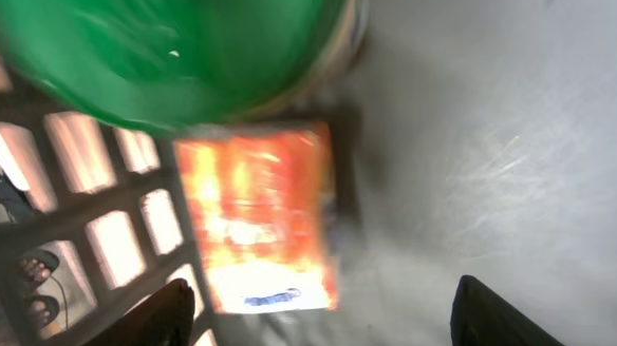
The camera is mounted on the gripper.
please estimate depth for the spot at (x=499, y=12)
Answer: about 116 mm
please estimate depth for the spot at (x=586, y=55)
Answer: about 113 mm
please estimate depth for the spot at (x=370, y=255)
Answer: about 152 mm
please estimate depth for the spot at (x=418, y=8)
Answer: about 121 mm
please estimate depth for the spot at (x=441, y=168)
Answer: about 135 mm
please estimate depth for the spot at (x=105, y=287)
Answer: about 111 mm
